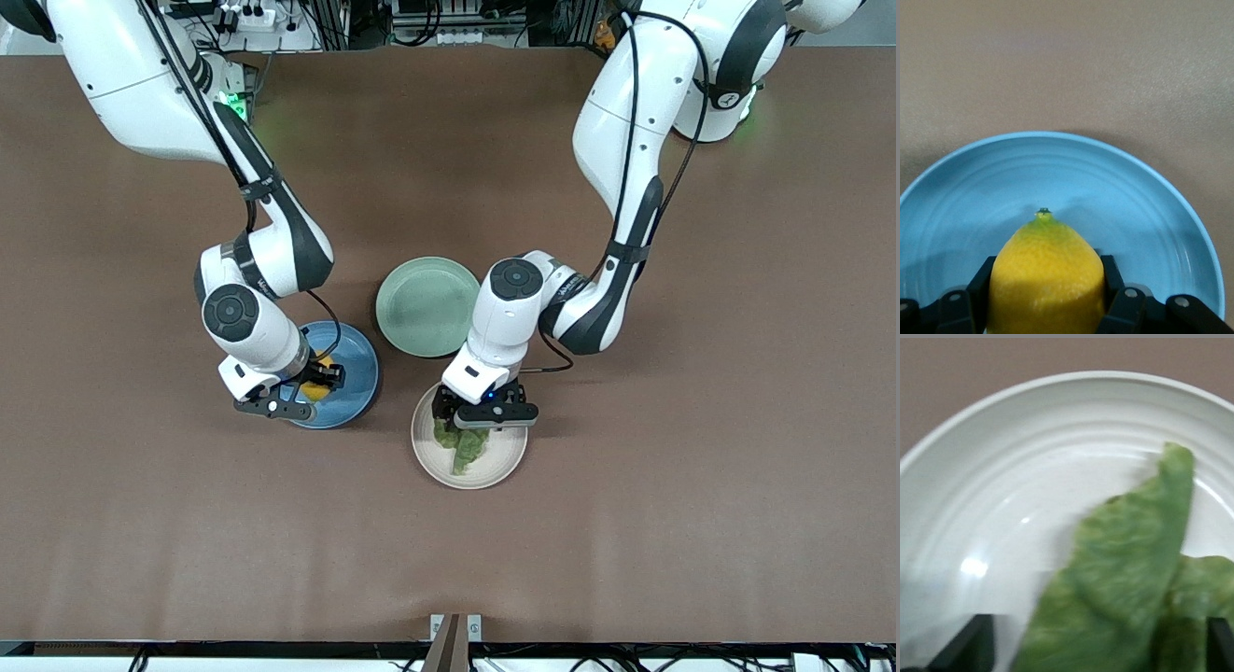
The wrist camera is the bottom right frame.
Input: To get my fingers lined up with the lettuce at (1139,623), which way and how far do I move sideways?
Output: 1.5 centimeters to the right
